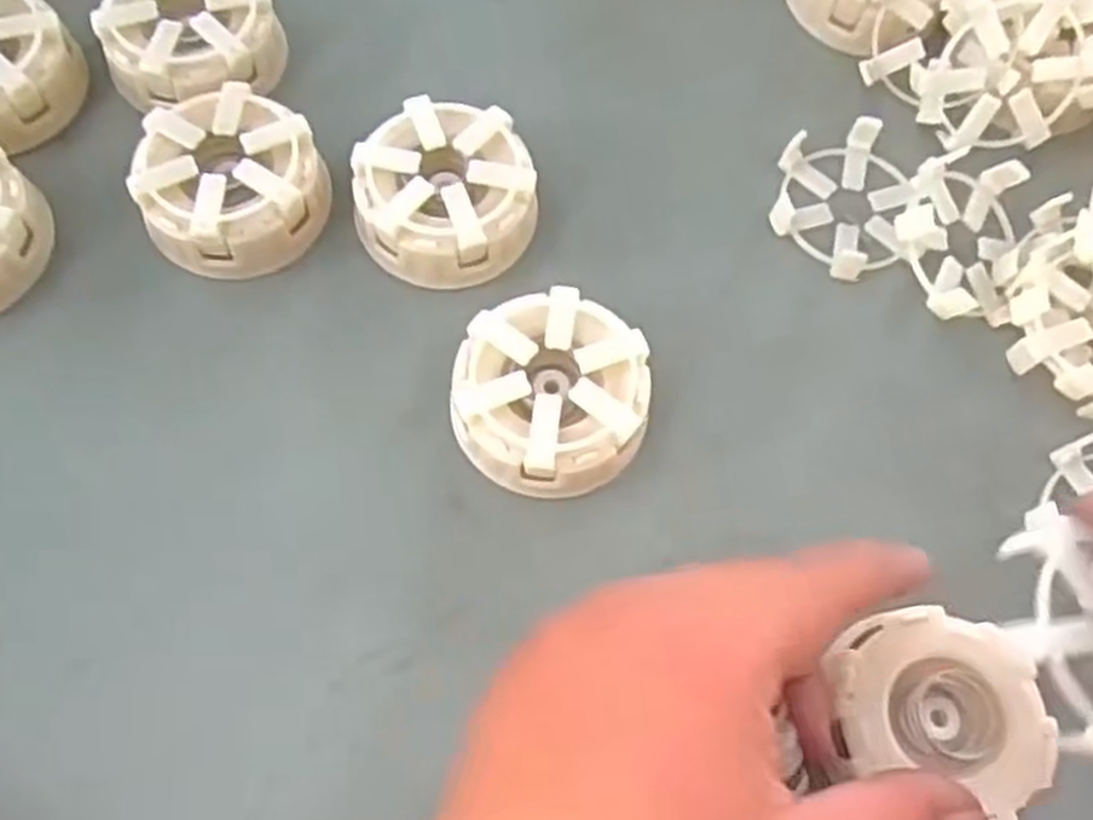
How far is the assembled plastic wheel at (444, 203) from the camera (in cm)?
32.6
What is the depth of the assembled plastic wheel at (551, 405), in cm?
30.3
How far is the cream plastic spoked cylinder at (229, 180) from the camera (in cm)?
32.2
